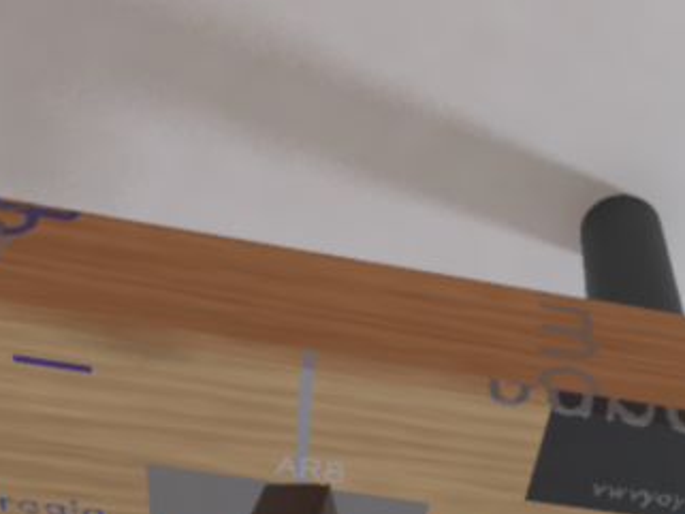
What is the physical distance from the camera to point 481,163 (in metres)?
0.87

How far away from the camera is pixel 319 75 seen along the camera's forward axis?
85.7cm

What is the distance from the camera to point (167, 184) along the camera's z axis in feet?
3.14

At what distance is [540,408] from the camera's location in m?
0.12

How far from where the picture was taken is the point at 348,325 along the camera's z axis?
0.13m

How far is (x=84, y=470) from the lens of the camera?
5.63 inches

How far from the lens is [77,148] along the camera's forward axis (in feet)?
3.13

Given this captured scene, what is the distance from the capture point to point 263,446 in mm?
134
